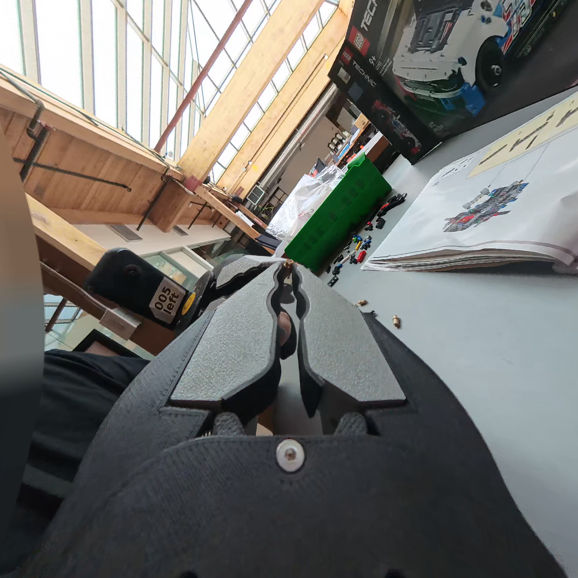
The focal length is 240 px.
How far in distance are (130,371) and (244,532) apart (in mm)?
478

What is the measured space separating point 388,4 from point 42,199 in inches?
167.34

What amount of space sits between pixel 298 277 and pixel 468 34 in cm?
39.2

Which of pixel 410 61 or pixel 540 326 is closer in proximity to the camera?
pixel 540 326

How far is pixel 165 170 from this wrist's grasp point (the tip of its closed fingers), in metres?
5.228

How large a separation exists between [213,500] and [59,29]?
17.465ft

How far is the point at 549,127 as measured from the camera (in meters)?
0.221

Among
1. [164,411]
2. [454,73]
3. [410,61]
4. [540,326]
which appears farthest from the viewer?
[410,61]

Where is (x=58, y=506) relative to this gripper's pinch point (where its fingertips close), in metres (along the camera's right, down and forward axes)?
(-0.225, 0.226, 0.084)

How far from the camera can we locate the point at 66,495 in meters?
0.245

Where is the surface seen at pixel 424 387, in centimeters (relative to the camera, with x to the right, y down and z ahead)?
(3.8, 2.8, 6.8)

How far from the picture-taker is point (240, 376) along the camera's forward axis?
70 millimetres

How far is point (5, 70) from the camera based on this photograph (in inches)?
92.64

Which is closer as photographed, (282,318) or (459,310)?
(459,310)

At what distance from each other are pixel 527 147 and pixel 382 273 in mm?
180

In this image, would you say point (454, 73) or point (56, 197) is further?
point (56, 197)

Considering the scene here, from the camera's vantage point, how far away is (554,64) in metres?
0.244

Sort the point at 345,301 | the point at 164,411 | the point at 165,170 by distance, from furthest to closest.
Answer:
the point at 165,170 > the point at 345,301 > the point at 164,411

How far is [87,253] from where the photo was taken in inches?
35.82

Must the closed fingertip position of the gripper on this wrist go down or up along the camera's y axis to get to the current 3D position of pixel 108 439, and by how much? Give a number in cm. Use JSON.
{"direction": "down", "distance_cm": 4.9}

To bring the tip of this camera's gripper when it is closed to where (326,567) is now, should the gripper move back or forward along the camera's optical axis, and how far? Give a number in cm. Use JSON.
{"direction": "back", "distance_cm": 11.6}

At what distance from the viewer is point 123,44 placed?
397.8 centimetres

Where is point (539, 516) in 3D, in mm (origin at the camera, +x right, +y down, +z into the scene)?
(95, 86, 92)

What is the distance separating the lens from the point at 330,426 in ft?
0.655

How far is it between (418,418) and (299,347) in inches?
1.54

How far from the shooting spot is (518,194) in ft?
0.650

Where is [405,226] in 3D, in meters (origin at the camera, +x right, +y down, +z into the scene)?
(0.173, -0.092, 0.360)
